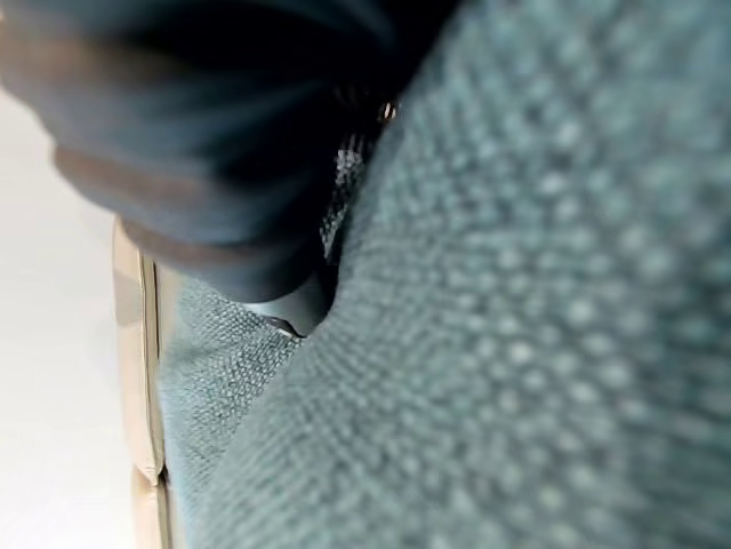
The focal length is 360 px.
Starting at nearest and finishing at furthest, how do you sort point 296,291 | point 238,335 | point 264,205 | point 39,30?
point 39,30
point 264,205
point 296,291
point 238,335

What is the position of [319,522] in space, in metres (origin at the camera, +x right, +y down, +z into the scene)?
(-0.006, 0.043, 0.068)

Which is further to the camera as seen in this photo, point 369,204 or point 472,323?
point 369,204

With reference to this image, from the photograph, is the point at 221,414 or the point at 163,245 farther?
the point at 221,414

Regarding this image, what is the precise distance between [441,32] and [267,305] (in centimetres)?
6.2

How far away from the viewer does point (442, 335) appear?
0.197 ft

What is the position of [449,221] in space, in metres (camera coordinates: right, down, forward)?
(0.017, -0.012, 0.060)

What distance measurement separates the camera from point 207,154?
0.049 metres

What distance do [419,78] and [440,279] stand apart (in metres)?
0.034

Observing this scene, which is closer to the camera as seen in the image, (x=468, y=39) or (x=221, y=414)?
(x=468, y=39)

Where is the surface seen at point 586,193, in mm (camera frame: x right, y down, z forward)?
(29, -12, 44)

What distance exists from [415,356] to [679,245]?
0.040 meters

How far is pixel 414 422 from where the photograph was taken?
0.063 metres

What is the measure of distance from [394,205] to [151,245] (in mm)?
47

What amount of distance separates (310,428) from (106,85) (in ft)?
0.228

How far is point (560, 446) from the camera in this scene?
0.046m

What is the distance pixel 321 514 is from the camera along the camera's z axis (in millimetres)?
69

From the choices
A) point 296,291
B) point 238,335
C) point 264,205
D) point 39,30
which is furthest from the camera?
point 238,335

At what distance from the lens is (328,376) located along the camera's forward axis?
0.278 ft

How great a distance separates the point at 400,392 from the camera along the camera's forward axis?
6.8 cm

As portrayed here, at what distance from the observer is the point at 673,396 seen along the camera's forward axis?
0.041m

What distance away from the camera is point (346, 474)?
0.068 meters

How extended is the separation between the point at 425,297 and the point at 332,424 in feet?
0.116
